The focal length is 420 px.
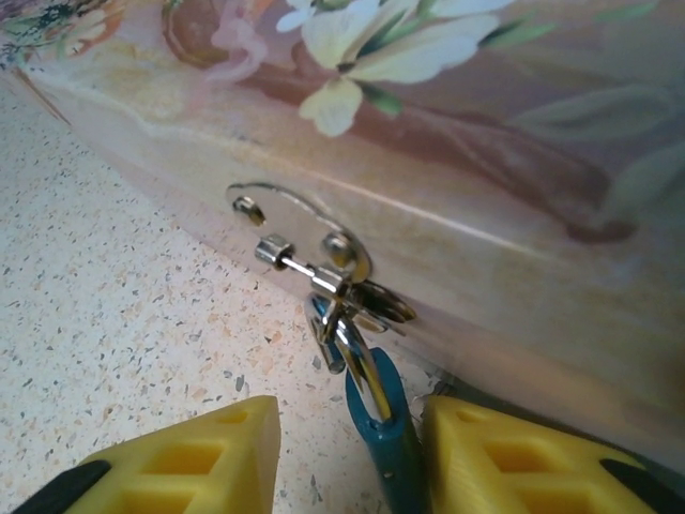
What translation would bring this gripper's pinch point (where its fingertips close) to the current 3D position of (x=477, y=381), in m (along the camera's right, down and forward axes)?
(0.030, -0.006, 0.005)

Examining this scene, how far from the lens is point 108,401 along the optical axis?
0.480 feet

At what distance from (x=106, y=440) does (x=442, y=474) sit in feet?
0.383

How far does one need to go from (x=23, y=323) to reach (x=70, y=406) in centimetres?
5.7

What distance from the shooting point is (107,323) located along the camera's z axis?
16.5 centimetres

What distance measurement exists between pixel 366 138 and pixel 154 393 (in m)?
0.121

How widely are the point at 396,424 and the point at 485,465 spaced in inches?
0.93

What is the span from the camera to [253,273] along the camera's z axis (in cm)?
15.3

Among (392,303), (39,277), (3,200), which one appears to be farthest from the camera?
(3,200)

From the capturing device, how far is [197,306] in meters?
0.154

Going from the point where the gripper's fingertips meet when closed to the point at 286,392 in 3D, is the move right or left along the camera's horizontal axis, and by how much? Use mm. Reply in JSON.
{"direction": "left", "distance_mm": 19}

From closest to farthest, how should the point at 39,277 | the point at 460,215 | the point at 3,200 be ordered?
1. the point at 460,215
2. the point at 39,277
3. the point at 3,200

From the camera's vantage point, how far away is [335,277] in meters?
0.077

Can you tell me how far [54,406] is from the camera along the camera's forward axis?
15.3cm

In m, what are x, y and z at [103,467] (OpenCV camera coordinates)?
(-0.037, 0.031, 0.063)

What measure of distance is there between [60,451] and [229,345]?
2.74 inches

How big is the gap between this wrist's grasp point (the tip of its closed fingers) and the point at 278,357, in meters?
0.046

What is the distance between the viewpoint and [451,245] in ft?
0.185

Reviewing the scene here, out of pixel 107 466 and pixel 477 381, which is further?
pixel 477 381

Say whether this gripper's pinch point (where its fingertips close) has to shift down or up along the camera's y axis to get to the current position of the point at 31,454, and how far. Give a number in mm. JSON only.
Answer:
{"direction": "down", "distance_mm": 33}

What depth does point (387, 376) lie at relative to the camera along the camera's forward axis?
3.47 inches

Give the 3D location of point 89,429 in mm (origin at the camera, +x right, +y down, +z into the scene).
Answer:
(-88, 58, 143)

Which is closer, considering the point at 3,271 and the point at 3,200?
the point at 3,271

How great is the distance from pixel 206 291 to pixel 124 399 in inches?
1.81

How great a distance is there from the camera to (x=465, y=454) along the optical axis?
0.066 metres

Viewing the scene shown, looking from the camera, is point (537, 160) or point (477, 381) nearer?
point (537, 160)

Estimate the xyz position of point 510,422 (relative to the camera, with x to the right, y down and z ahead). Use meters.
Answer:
(0.030, 0.029, 0.076)
